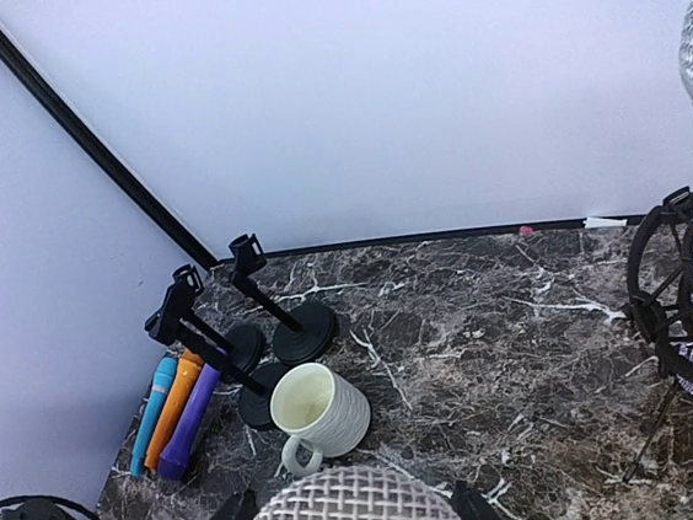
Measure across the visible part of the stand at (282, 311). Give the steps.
True size ≈ 18.3 cm
Edge pixels: (235, 265), (324, 353)
Size in pixels = √((324 - 235)² + (353 - 265)²) = 125 px
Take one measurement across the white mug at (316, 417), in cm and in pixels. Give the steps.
True size ≈ 12.0 cm
Edge pixels: (289, 371), (339, 455)
Size in pixels = √((339 - 289)² + (455 - 371)²) = 98 px
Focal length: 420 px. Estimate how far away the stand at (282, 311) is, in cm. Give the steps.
Depth = focal length × true size / size in pixels = 420 × 18.3 / 125 = 61.5 cm
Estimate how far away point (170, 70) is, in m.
0.550
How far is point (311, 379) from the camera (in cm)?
50.6
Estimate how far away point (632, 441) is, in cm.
34.2
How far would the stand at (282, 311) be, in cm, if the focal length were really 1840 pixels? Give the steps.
Depth = focal length × true size / size in pixels = 1840 × 18.3 / 125 = 269.4 cm
